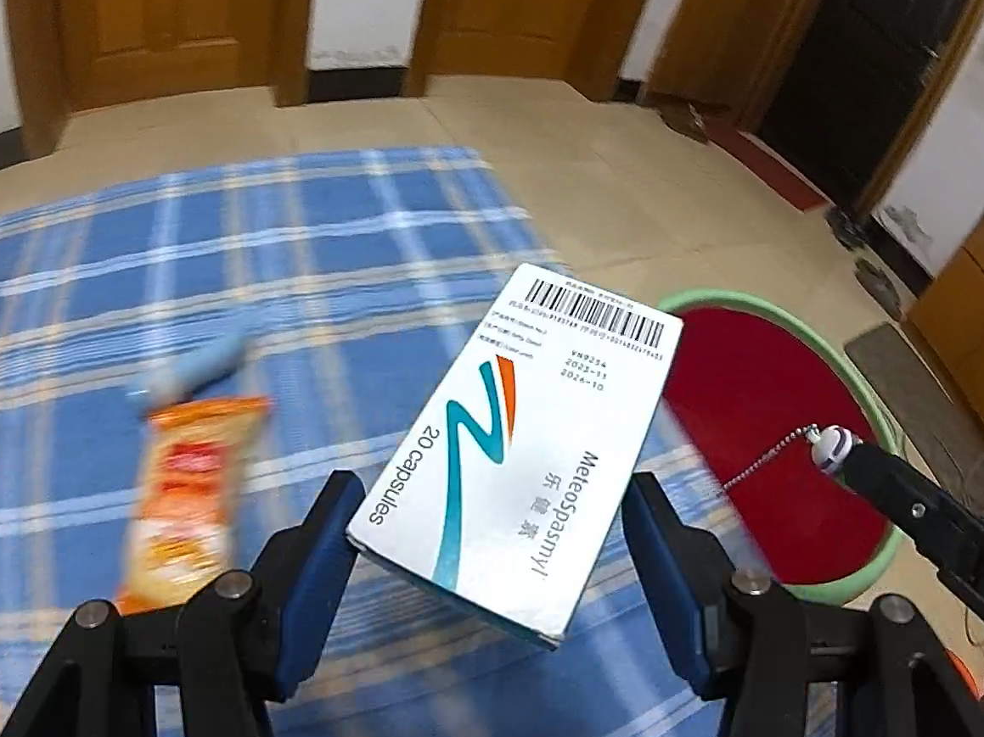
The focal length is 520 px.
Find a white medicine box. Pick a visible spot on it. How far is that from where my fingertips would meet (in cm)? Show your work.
Where the fingertips would meet: pixel (498, 484), depth ≈ 13.1 cm
White medicine box: pixel (519, 439), depth ≈ 11.1 cm
Ahead = object depth − fingertip depth = 11.1 − 13.1 = -2.0 cm
Right of the fingertips ≈ 0.4 cm
Down from the fingertips ≈ -1.5 cm
Total distance = √(ahead² + right² + down²) = √((-2.0)² + 0.4² + (-1.5)²) = 2.5 cm
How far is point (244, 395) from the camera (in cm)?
21.5
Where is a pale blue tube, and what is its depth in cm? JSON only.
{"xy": [199, 368], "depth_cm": 20.3}
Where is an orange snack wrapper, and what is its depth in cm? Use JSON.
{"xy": [182, 499], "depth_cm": 15.6}
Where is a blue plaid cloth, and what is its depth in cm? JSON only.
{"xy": [80, 380], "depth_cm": 19.2}
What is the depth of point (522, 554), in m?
0.096
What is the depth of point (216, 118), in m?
1.380
